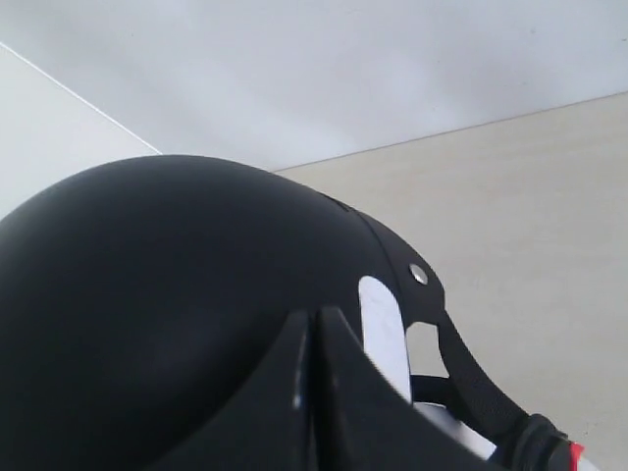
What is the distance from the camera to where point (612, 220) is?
436 millimetres

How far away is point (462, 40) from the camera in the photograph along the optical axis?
511 mm

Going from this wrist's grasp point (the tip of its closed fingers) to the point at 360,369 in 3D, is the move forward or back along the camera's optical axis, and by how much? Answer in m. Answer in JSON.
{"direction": "back", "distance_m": 0.033}

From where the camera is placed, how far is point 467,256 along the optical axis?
1.706 ft

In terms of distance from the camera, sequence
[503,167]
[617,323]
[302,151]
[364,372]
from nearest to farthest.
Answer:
[364,372]
[617,323]
[503,167]
[302,151]

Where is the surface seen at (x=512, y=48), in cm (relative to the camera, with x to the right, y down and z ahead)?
(20.5, -17.0, 50.0)

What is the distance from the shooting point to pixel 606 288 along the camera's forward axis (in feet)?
1.340

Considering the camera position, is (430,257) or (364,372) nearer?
(364,372)

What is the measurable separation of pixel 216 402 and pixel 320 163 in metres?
0.734

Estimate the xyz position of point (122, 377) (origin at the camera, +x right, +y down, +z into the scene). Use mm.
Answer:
(-36, 30, 91)

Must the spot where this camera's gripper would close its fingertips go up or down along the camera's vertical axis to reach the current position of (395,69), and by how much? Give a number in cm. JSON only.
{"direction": "up", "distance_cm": 20.4}

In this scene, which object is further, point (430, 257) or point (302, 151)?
point (302, 151)

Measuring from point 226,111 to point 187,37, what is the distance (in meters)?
0.137

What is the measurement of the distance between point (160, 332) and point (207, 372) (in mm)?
12

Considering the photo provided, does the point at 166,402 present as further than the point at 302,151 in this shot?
No

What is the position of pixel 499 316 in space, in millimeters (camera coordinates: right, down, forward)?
(176, 97, 459)

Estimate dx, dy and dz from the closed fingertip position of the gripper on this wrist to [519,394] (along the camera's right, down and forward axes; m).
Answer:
(0.174, 0.120, 0.290)

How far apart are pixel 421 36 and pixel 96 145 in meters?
0.533

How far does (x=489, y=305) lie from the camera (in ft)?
1.552

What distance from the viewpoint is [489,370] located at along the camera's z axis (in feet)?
1.436

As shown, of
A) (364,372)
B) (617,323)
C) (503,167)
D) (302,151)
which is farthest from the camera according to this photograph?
(302,151)

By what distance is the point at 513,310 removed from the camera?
45.3cm

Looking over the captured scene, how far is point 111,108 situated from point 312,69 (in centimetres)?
42.0

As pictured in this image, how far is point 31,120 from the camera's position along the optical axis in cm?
71.0

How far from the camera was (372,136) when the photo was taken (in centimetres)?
70.2

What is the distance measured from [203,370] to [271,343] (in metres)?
0.016

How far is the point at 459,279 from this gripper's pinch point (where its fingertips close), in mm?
423
